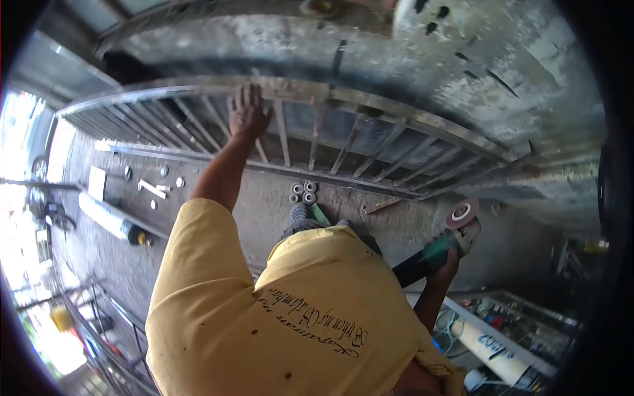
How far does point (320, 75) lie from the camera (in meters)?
0.55

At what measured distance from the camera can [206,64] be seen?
21.90 inches

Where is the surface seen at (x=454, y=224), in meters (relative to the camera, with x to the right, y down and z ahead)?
(0.322, 0.074, 0.347)

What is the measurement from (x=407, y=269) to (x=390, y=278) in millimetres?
154

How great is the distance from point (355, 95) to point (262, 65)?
31.3cm

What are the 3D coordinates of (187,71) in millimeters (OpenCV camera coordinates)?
(-457, -461, 592)

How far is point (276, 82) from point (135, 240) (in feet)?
4.69

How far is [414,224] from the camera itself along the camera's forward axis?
1.27 m

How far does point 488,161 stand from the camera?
0.65 metres

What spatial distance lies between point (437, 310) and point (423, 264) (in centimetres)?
12.6

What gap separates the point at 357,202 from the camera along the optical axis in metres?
1.28

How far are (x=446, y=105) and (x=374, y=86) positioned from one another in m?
0.25

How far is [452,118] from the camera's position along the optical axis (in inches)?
20.46

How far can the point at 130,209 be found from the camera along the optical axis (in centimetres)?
112.0

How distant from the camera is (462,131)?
1.788 ft

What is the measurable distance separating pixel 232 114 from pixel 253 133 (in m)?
0.08

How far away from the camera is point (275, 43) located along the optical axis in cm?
43.3

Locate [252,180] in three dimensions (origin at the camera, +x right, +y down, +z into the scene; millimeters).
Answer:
(-328, -61, 1244)
